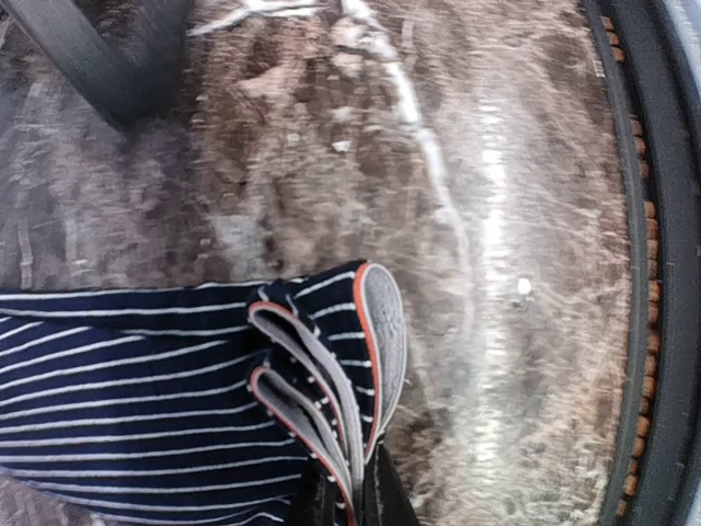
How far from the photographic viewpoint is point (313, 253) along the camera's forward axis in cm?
11.2

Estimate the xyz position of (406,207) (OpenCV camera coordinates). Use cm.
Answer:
(2.0, -1.7, 11.0)

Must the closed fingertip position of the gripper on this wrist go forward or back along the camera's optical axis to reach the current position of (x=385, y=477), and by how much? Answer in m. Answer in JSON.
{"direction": "back", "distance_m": 0.019}

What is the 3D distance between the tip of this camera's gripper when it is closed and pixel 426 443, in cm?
2.7

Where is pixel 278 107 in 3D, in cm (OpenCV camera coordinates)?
(-2.1, -5.2, 11.6)

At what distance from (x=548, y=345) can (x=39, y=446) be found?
8.18 inches

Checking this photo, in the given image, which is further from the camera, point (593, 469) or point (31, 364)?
point (31, 364)

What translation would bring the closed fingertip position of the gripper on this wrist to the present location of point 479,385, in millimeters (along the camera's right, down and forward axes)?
(39, -18, 12)

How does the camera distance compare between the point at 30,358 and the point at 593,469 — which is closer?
the point at 593,469

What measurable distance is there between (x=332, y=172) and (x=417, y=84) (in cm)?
4.2

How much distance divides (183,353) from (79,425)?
65 millimetres

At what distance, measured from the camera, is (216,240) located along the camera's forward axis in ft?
0.377

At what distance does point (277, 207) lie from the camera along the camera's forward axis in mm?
114

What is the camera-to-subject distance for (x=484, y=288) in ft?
0.348

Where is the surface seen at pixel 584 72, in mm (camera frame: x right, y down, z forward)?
(91, -71, 107)

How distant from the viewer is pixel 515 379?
0.339ft

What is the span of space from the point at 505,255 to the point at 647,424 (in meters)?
0.089

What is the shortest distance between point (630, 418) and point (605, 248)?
0.202 ft

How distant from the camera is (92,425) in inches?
4.52

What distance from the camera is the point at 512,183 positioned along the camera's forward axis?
0.107 m

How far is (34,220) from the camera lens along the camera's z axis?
0.409 feet

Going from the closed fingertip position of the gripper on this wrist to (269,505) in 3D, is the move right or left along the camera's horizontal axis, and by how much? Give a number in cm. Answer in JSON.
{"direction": "left", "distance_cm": 2.6}

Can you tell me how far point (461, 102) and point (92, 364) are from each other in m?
0.160

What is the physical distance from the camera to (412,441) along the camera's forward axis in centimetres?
10.5
